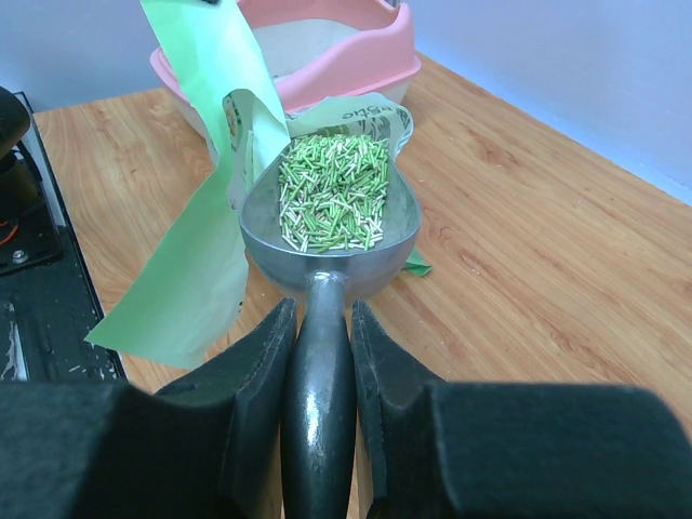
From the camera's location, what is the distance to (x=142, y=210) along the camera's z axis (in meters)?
0.498

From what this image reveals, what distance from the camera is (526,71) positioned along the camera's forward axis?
0.725 meters

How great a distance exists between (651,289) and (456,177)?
0.264m

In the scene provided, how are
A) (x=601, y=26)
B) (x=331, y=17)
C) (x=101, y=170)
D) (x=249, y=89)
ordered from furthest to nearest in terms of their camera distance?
(x=331, y=17) > (x=601, y=26) > (x=101, y=170) > (x=249, y=89)

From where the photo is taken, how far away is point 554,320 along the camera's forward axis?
0.425 m

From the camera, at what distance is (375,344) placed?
0.101 metres

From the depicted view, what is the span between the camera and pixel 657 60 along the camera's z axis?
563mm

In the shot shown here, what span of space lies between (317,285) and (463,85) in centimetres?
75.0

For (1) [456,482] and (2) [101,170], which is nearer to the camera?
(1) [456,482]

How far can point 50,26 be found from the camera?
2.069ft

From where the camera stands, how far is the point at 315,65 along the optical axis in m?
0.516

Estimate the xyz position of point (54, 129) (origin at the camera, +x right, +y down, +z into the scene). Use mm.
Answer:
(-419, -186, 604)

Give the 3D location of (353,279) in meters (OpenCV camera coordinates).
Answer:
(0.004, 0.009, 0.167)

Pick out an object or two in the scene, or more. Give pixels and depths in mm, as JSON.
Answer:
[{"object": "clean litter", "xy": [333, 193], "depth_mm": 229}, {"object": "grey metal scoop", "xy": [325, 257], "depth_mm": 162}]

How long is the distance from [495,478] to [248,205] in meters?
0.181

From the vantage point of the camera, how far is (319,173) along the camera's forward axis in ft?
0.770

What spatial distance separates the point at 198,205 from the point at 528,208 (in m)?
0.446

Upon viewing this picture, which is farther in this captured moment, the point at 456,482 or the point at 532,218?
the point at 532,218
